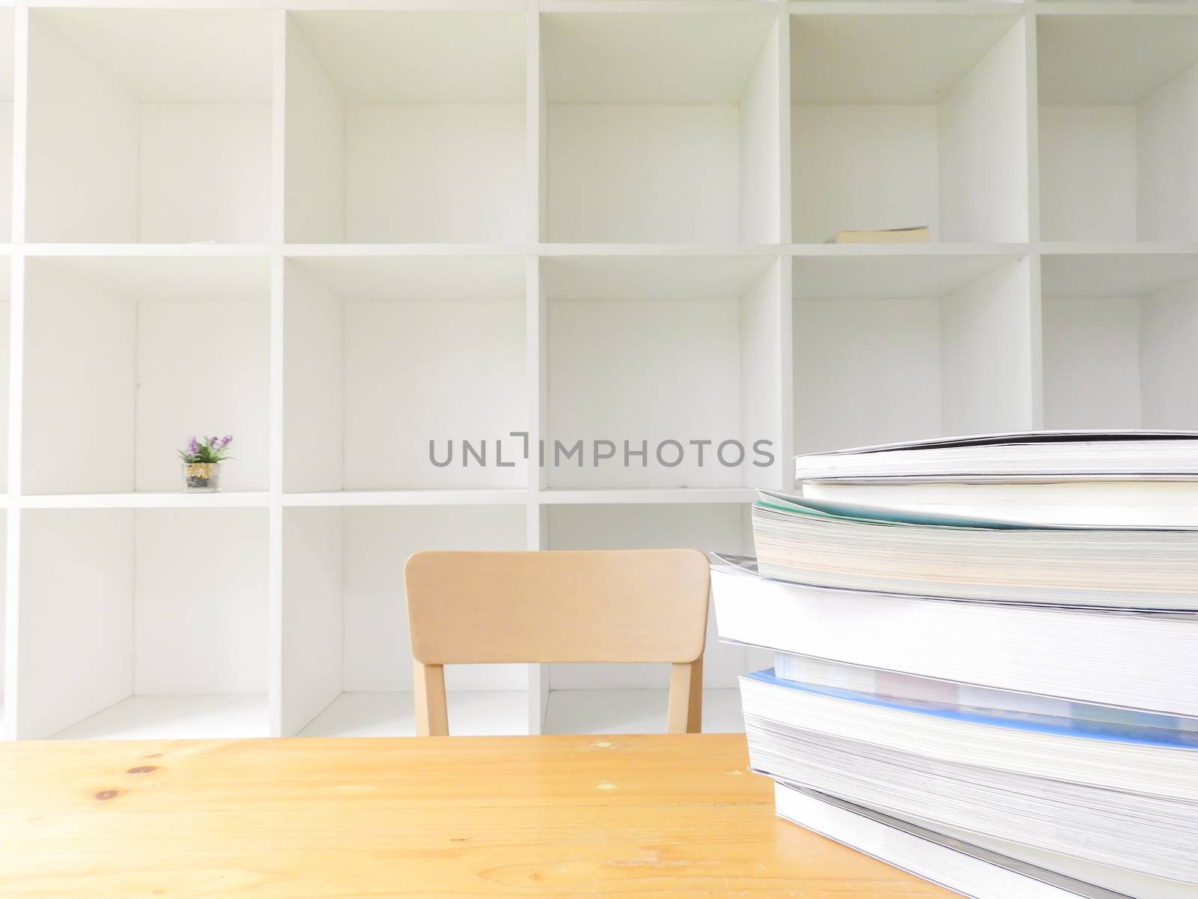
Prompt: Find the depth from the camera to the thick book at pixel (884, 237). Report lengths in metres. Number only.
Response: 1.29

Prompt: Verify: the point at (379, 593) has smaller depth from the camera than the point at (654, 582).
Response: Nope

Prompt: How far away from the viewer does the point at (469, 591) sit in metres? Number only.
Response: 0.90

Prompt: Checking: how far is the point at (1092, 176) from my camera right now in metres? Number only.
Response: 1.57

